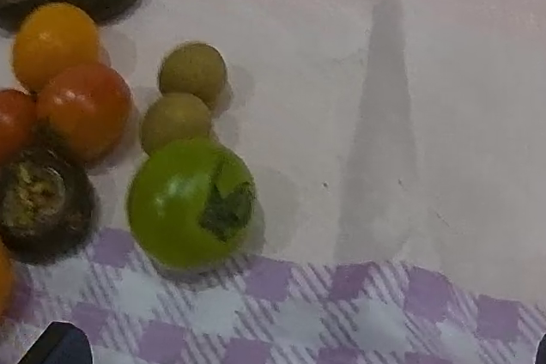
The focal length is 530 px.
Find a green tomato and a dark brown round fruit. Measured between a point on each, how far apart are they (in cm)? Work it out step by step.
Green tomato: pixel (191, 198), depth ≈ 12.9 cm
Dark brown round fruit: pixel (44, 194), depth ≈ 14.3 cm
Gap in the image plane ≈ 5.0 cm
Depth gap = 14.3 − 12.9 = 1.4 cm
Straight-line distance = √(gap in the image plane² + depth gap²) = √(5.0² + 1.4²) = 5.2 cm
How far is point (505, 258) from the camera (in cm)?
14.5
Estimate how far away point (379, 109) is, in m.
0.174
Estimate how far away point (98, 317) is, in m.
0.142
